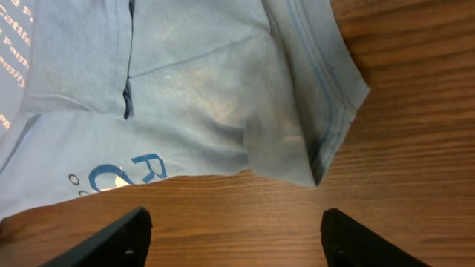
What distance lies between the cloth located at (233, 70) and the tips of the gripper? No need to be exact. Say it as you would aloud. Ten centimetres
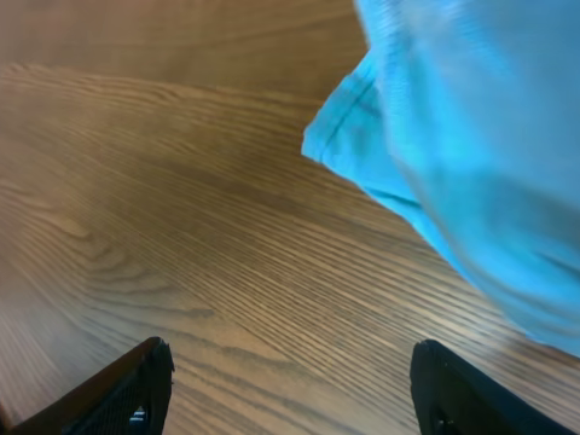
What distance lies between the blue cloth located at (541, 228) and the tips of the gripper? No need to be exact. Say it as you would aloud. Fourteen centimetres
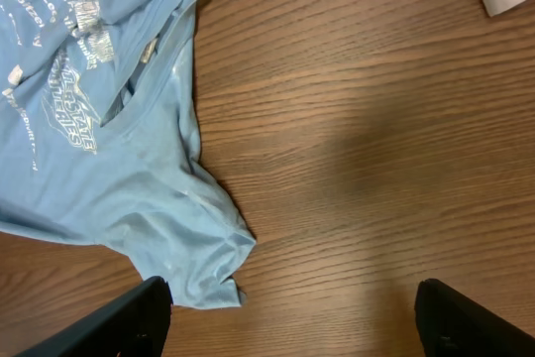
What distance lies between the blue cloth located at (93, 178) and the tips of the gripper? No need to be exact. Say it as you would aloud. Thirty-seven centimetres
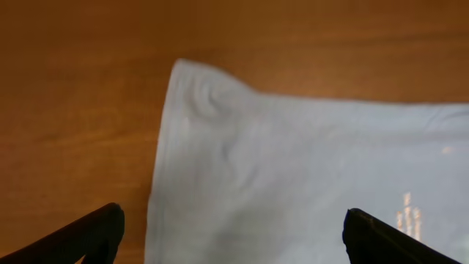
What distance lies between the cloth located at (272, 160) and the tips of the gripper? No need to be exact. Say it as you would aloud. Fifteen centimetres
